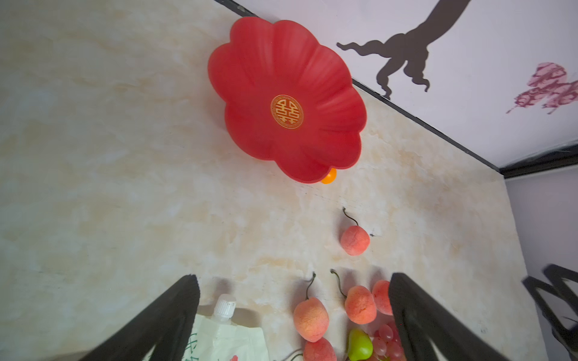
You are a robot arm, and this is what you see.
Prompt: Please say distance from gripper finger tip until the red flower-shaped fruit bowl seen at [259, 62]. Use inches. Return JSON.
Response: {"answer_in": 12.6}

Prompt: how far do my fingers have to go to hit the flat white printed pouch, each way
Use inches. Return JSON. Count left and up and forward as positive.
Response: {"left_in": 2.7, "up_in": -5.9, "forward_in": 2.1}

